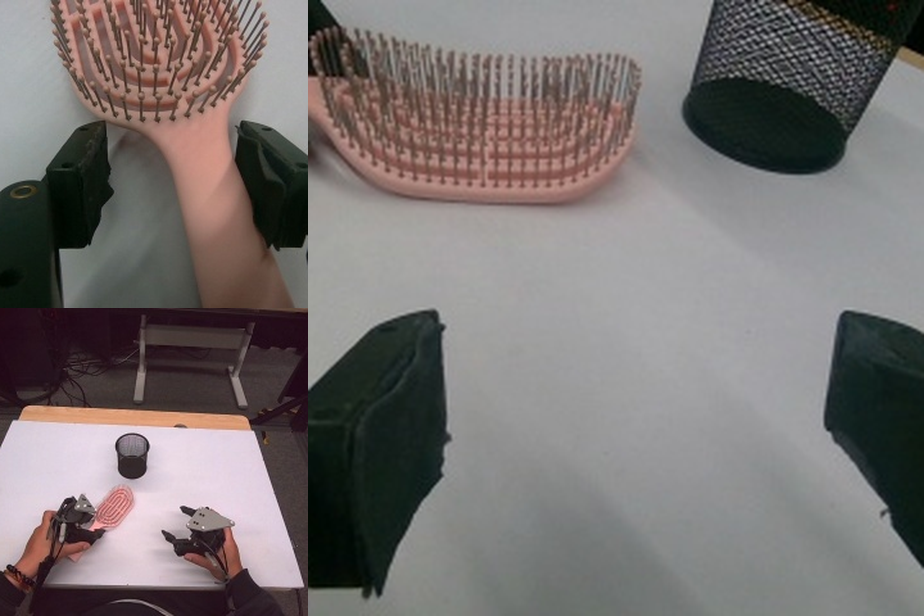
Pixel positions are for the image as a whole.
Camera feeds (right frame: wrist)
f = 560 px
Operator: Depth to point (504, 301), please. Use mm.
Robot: 177 millimetres
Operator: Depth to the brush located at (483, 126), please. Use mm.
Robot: 210 millimetres
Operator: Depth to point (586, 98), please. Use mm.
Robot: 219 millimetres
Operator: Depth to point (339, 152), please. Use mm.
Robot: 212 millimetres
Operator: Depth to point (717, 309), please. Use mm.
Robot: 193 millimetres
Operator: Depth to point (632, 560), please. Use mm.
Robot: 131 millimetres
